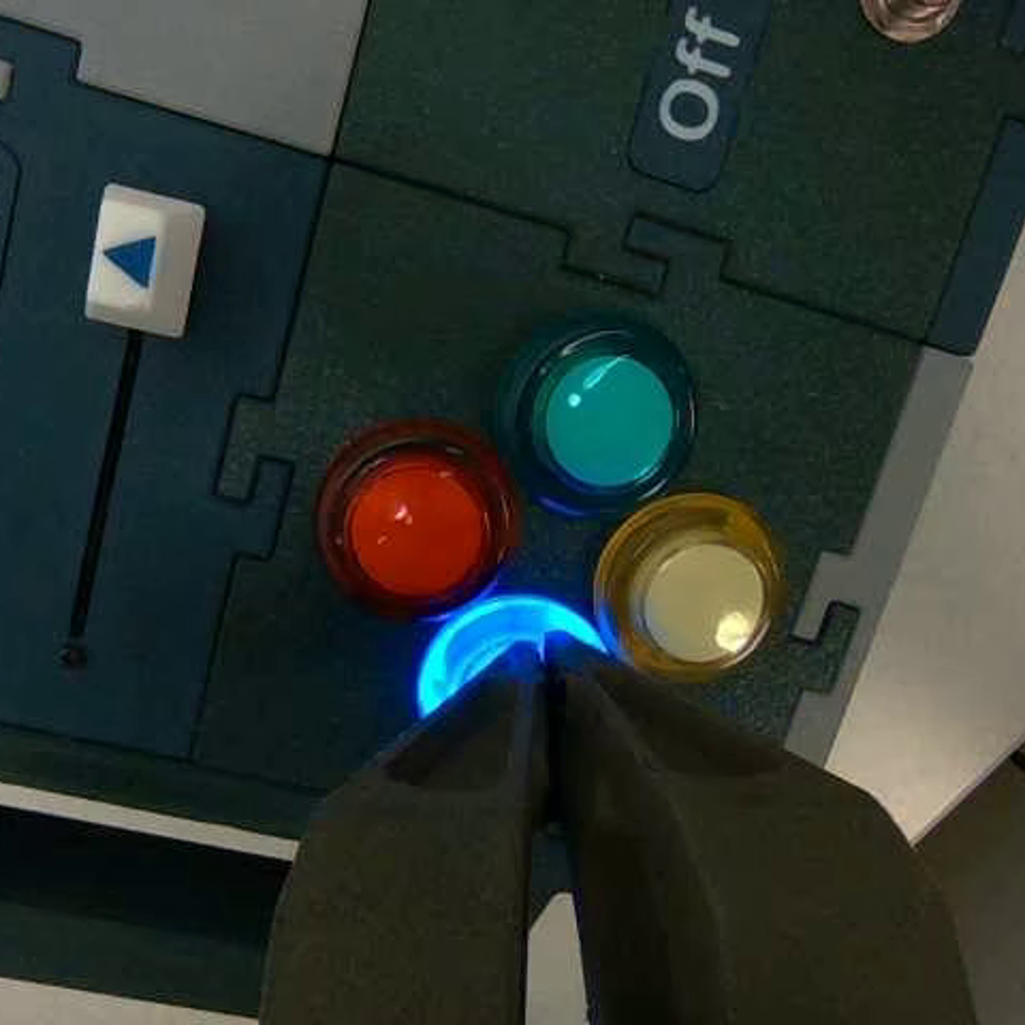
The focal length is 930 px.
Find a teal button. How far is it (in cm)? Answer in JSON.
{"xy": [609, 415], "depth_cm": 14.1}
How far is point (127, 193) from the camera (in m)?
0.126
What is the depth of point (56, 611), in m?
0.147
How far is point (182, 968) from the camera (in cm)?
16.2
